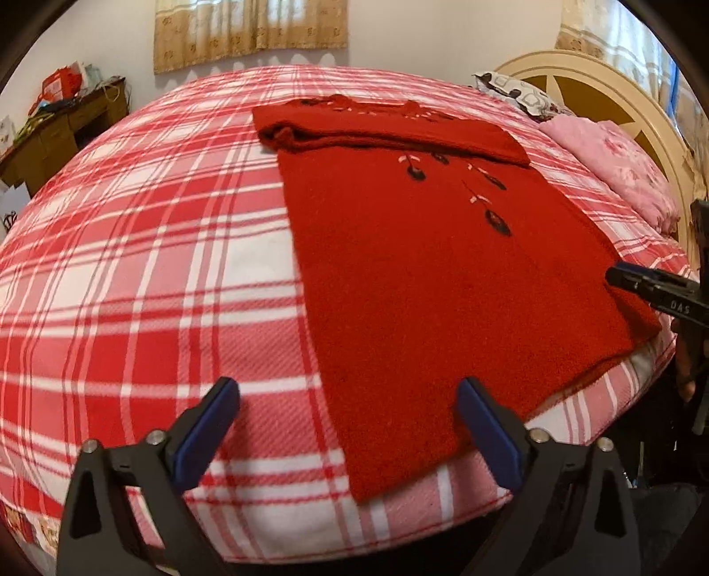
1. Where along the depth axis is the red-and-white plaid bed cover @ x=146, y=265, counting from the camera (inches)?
5.8 inches.
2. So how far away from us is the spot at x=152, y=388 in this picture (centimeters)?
10.9 centimeters.
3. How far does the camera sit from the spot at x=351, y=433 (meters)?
0.106 meters.
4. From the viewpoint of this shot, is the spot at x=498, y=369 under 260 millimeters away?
Yes.
